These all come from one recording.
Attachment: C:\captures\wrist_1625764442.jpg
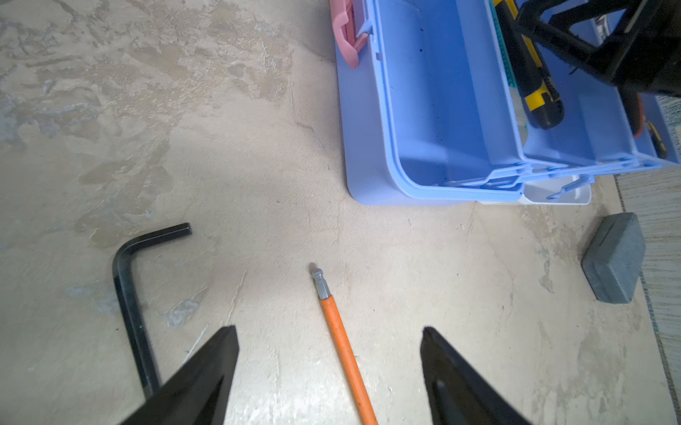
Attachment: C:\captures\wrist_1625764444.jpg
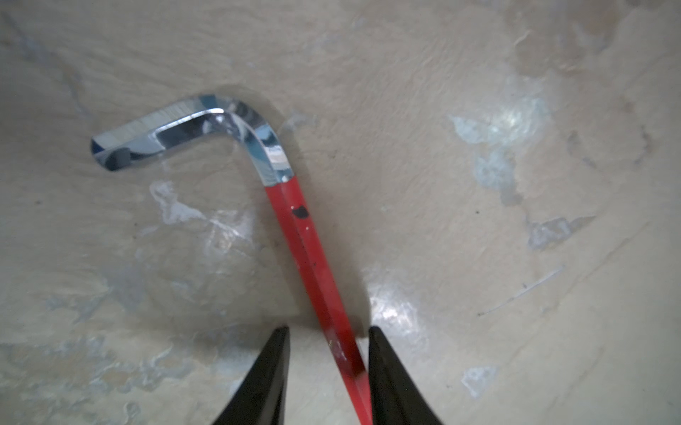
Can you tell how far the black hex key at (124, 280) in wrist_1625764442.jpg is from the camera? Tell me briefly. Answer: About 14.4 centimeters from the camera.
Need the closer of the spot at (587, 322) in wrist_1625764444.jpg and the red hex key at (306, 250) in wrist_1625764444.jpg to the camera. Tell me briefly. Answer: Should be the red hex key at (306, 250) in wrist_1625764444.jpg.
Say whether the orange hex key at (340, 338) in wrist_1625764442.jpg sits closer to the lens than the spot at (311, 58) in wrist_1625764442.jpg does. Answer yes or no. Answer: yes
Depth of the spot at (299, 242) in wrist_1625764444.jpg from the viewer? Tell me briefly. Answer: The camera is 7.7 centimeters from the spot at (299, 242) in wrist_1625764444.jpg.
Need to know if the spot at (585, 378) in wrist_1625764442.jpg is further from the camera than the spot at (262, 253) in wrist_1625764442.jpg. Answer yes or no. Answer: yes
